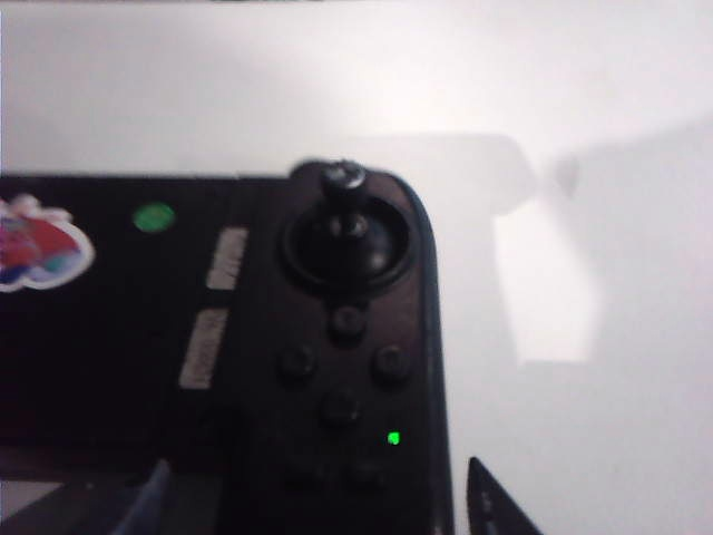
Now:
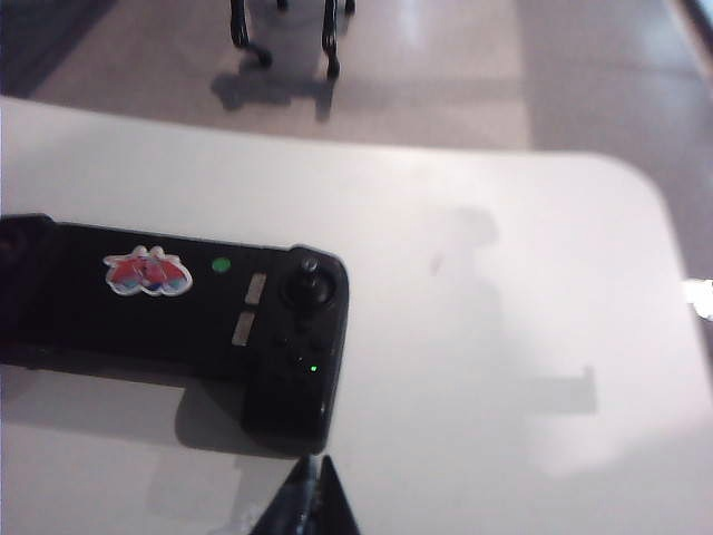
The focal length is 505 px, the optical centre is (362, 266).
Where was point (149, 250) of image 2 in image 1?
[10, 203]
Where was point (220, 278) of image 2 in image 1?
[152, 242]
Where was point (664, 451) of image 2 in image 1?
out of view
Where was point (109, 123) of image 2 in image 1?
out of view
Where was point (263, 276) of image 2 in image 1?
[242, 232]
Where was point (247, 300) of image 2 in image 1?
[212, 283]
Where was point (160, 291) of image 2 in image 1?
[24, 282]
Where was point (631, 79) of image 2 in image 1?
out of view
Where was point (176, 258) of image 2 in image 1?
[62, 213]
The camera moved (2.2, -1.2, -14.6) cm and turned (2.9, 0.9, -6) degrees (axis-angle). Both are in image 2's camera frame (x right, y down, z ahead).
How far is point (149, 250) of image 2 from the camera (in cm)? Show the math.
Same point in image 1: (10, 203)
Lens distortion: small
With the camera's turn undone = (10, 203) rotated by (-2.9, -0.9, 6) degrees = (8, 191)
Parallax in x = 8 - 149 = -141 px
Pixels from centre = 8 - 362 = -354 px
Depth = (focal length * move right - pixels from centre * move ahead) / parallax = (505 * 2.2 - (-354) * (-14.6)) / (-141) = (1111 - 5168.4) / (-141) = -4057.4 / (-141) = 28.8 cm
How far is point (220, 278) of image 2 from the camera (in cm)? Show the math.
Same point in image 1: (152, 242)
Lens distortion: small
With the camera's turn undone = (152, 242) rotated by (-2.9, -0.9, 6) degrees = (145, 245)
Parallax in x = 145 - 220 = -75 px
Pixels from centre = 145 - 362 = -217 px
Depth = (focal length * move right - pixels from centre * move ahead) / parallax = (505 * 2.2 - (-217) * (-14.6)) / (-75) = (1111 - 3168.2) / (-75) = -2057.2 / (-75) = 27.4 cm
